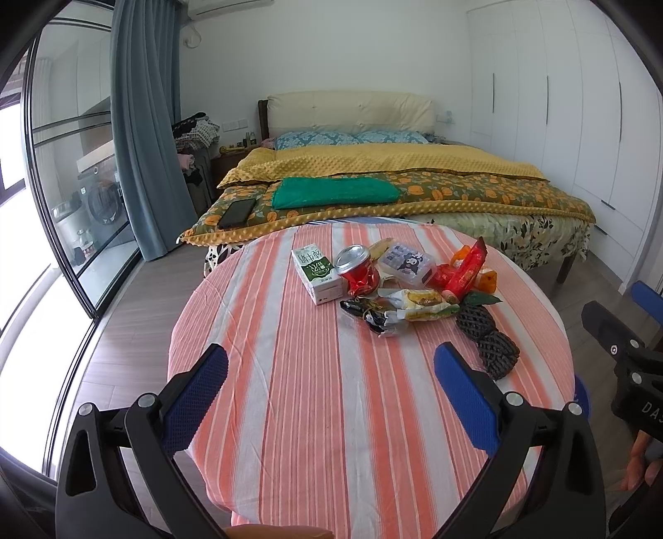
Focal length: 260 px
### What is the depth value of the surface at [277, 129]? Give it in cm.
203.1 cm.

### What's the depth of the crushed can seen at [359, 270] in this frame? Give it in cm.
35.8 cm.

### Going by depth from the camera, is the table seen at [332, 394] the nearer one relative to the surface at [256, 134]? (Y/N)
Y.

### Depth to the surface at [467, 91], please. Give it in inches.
80.5 in.

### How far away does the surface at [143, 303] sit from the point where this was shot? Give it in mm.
1114 mm.

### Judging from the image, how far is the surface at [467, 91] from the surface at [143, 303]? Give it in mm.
3619 mm.

